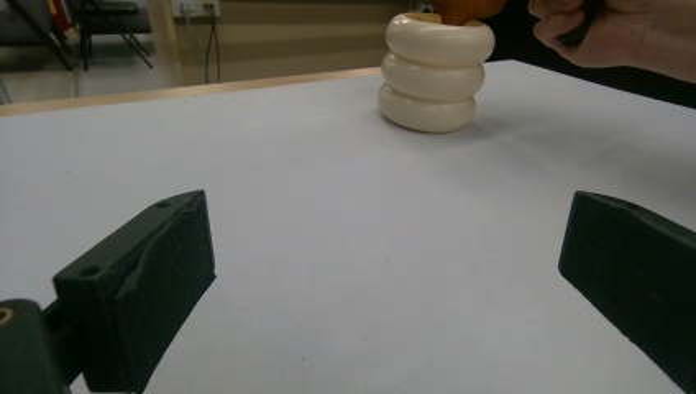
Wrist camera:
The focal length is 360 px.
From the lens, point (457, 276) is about 19.9 centimetres away.
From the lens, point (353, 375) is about 14.8 centimetres away.
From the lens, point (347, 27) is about 164.6 centimetres away.
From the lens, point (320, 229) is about 22.4 centimetres away.
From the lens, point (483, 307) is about 18.2 centimetres away.
